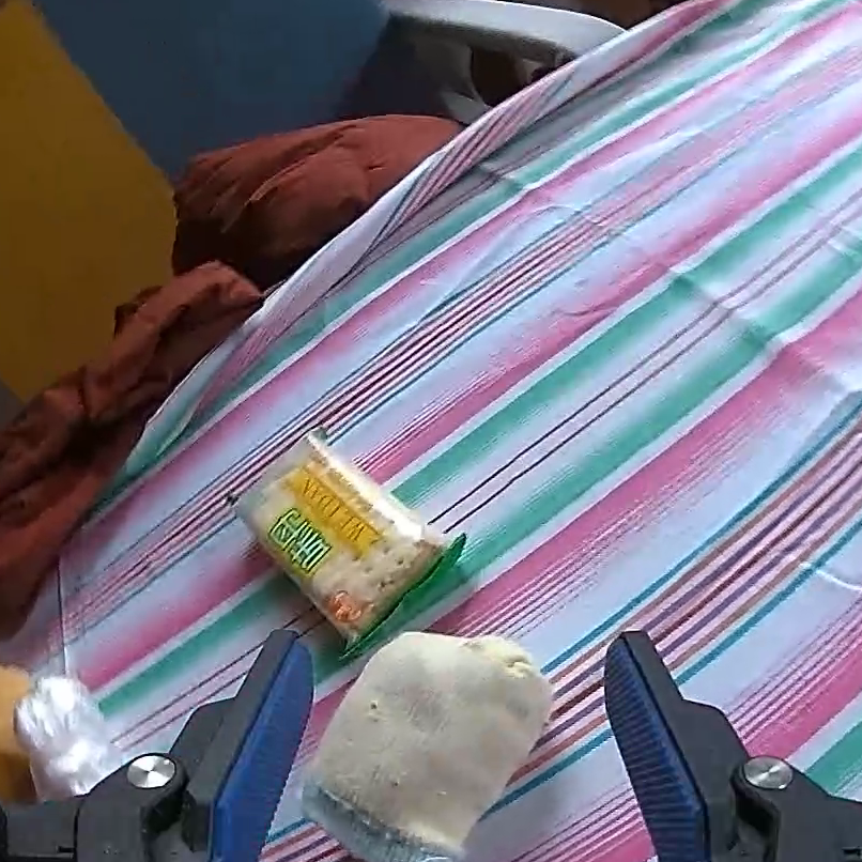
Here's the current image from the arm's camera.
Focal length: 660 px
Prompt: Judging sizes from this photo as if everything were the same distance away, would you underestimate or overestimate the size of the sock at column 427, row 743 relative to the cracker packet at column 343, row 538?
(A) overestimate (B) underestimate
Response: (A) overestimate

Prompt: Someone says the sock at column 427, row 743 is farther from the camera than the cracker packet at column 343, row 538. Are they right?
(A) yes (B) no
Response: (B) no

